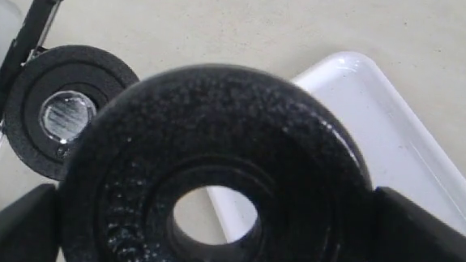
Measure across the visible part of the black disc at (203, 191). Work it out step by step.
Real span ≈ 7.3 cm
Edges: (59, 191), (371, 191)
Span in pixels = 371 − 59 = 312 px
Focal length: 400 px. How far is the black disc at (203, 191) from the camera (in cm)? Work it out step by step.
Distance from the camera = focal length × real span ÷ span in pixels = 400 × 7.3 ÷ 312 = 9.4 cm
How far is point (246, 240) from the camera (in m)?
0.085
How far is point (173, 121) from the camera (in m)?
0.089
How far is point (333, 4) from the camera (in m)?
0.411
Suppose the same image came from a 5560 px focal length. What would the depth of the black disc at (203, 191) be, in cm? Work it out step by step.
Distance from the camera = focal length × real span ÷ span in pixels = 5560 × 7.3 ÷ 312 = 130.1 cm
